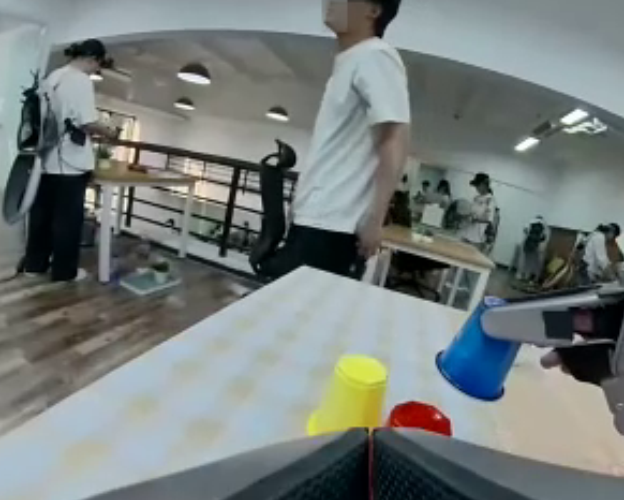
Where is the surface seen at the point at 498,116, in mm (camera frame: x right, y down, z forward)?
(2804, -2120, 4334)

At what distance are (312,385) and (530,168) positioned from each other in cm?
541.3

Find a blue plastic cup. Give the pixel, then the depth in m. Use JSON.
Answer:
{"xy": [479, 357], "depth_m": 0.237}

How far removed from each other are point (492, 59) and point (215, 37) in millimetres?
2556

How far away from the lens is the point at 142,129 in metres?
5.82

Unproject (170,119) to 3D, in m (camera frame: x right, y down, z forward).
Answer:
(-2.603, -2.377, 5.644)

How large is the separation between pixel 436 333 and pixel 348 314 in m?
0.17

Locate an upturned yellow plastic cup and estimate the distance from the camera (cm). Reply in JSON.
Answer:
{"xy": [357, 391], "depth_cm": 24.9}

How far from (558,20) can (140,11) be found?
392.4 cm

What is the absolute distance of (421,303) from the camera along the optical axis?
2.396 ft

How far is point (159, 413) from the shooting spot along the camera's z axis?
26.7 cm

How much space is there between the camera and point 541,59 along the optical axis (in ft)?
6.28

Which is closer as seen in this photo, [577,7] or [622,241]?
[622,241]

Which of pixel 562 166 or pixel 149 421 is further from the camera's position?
pixel 562 166

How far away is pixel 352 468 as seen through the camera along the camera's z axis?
8.2 cm

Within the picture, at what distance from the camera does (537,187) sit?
4.32 m

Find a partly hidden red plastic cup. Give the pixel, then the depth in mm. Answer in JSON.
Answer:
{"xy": [419, 417], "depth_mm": 209}

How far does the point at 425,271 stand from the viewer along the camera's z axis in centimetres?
339.2

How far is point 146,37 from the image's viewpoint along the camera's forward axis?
3.11 metres

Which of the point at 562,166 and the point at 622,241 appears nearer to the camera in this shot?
the point at 622,241
